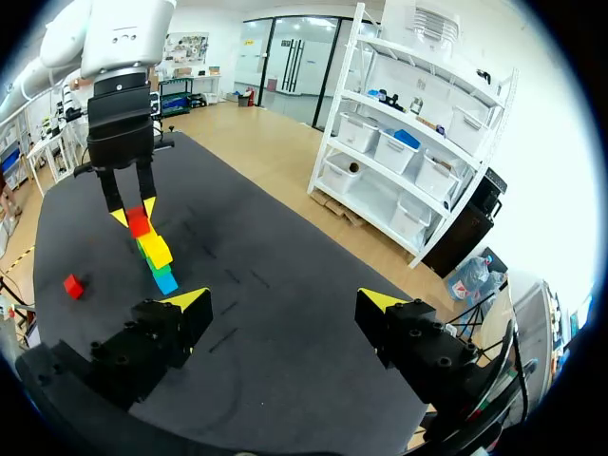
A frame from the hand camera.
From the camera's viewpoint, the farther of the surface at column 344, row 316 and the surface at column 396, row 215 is the surface at column 396, row 215.
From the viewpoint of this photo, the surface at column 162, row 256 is twenty-three centimetres away.
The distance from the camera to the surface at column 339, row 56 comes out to two hundred twenty centimetres.
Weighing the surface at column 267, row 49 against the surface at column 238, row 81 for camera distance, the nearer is the surface at column 267, row 49.
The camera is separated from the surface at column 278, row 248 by thirty-nine centimetres.
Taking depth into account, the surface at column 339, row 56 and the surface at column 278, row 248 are three hundred twenty centimetres apart.
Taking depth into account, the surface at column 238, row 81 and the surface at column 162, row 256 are four hundred forty-nine centimetres apart.
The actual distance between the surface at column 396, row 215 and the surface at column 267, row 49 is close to three hundred sixty-one centimetres.
